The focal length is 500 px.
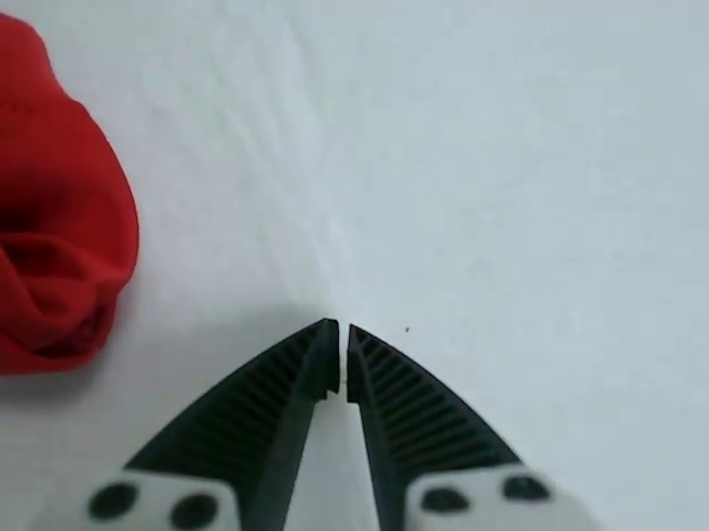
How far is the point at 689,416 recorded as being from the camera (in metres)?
0.144

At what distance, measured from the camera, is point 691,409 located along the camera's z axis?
0.144 metres

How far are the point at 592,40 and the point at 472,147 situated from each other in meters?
0.046

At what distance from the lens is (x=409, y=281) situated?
0.138m

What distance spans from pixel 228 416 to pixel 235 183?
0.217 feet

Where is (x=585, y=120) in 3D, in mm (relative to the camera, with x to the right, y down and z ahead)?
(62, -41, 142)

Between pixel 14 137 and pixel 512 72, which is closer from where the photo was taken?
pixel 14 137

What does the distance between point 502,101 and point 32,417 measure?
0.153 meters

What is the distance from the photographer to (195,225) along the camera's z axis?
0.135 metres

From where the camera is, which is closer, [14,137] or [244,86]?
[14,137]

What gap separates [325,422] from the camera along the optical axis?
0.448 feet

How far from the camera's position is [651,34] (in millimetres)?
144

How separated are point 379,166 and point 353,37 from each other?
36 mm

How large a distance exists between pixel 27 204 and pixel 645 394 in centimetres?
16.6

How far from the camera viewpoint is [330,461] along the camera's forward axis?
0.137 metres

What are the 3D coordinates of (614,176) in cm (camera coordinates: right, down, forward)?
(7.1, -2.5, 14.3)

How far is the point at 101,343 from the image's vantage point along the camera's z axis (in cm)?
12.9

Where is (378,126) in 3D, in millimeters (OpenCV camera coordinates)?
(4, -39, 138)

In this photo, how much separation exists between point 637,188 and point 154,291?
0.451 ft

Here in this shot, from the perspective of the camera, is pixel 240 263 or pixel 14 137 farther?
pixel 240 263

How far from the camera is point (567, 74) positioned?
0.466 feet
